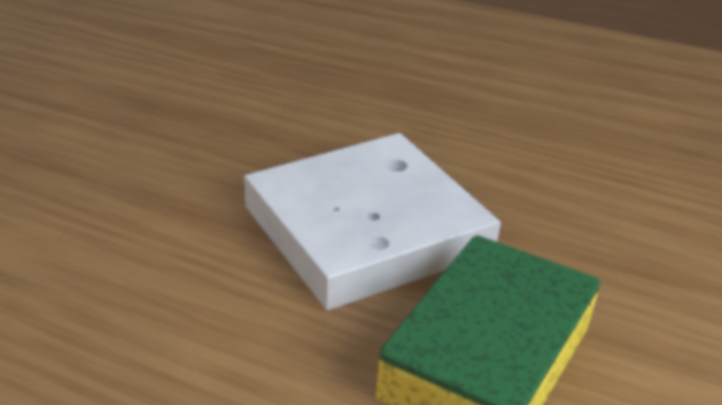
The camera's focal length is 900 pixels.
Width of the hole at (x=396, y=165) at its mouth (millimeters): 13 mm
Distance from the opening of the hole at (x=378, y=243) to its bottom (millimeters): 4 mm
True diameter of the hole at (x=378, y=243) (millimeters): 11 mm
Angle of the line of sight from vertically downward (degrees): 55 degrees
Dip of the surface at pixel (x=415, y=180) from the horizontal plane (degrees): 0 degrees
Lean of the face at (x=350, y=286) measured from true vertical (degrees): 0 degrees
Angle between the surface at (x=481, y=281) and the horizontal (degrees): 0 degrees
